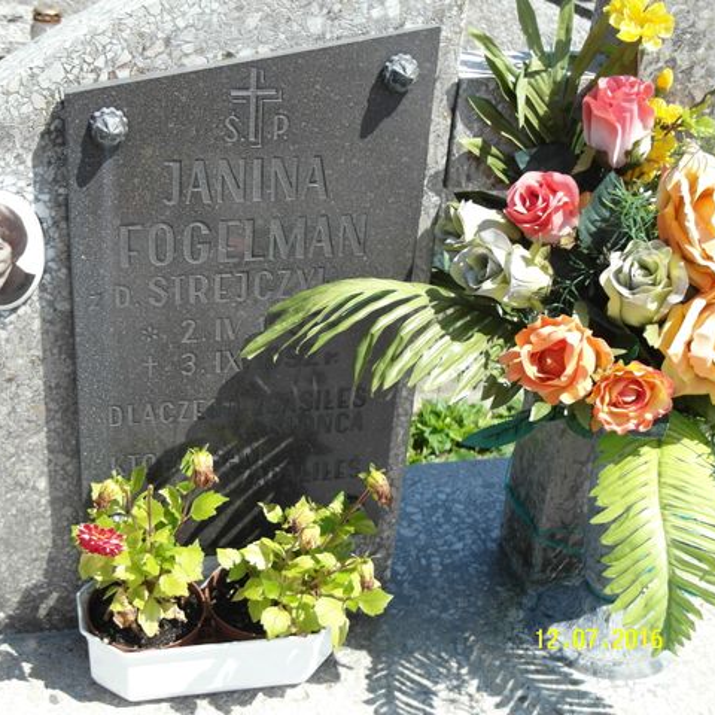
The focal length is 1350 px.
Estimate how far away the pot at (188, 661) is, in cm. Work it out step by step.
Opposite edges: (75, 602), (331, 653)
Real size ≈ 29.7 cm
Apparent size = √((331 − 75)² + (653 − 602)²) = 261 px
Depth = focal length × real size / apparent size = 1350 × 29.7 / 261 = 153.6 cm
